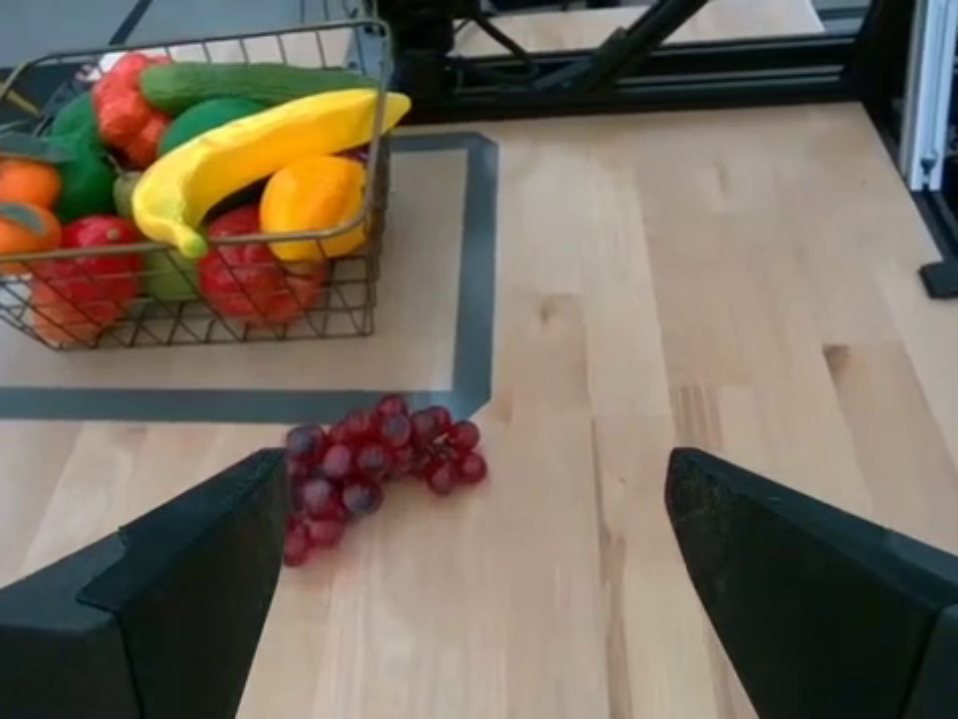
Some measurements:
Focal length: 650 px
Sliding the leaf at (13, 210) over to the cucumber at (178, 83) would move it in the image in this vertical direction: up.
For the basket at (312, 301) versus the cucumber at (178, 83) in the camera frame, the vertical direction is down.
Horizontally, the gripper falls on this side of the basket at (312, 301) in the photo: right
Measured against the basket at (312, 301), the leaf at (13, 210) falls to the left in the image.
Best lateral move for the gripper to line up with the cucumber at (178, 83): left.
